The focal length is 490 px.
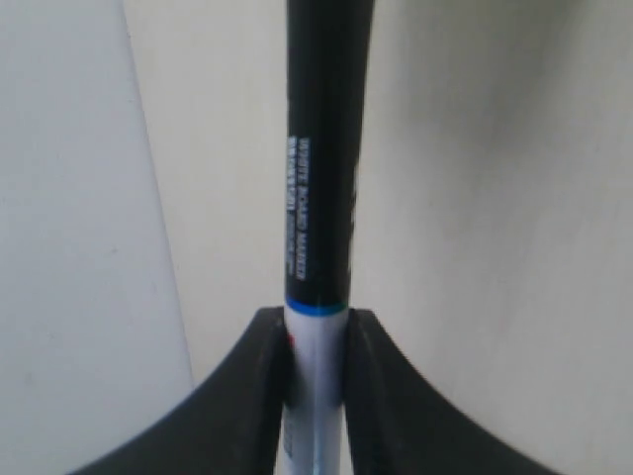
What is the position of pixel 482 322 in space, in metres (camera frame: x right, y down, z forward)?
(0.056, 0.036, 0.164)

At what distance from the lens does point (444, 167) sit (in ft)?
0.51

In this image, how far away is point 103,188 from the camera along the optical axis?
365 mm

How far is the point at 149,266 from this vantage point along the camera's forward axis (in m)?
0.41

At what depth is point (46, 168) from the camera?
33.3cm

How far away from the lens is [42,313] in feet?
1.20

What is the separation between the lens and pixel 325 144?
0.08 metres

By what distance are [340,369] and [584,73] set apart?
0.291 ft

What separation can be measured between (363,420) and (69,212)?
1.076 ft

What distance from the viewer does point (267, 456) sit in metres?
0.08

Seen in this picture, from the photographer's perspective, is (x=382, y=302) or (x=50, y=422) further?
(x=50, y=422)

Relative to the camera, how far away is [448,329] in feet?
0.58

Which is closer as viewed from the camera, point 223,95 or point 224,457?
point 224,457

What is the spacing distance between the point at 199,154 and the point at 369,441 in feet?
0.82

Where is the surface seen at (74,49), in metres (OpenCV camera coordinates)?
(-0.157, -0.108, 0.322)

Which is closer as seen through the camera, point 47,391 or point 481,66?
point 481,66

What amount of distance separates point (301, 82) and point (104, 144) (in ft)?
1.02

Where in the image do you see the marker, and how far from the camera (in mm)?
(321, 177), 86 mm
